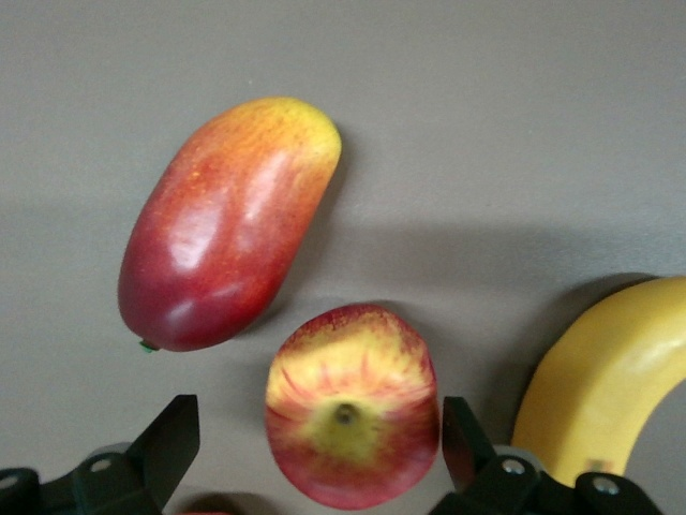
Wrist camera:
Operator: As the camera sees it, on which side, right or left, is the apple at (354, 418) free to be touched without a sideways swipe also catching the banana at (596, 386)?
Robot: left
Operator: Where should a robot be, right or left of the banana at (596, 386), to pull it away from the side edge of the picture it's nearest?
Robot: left
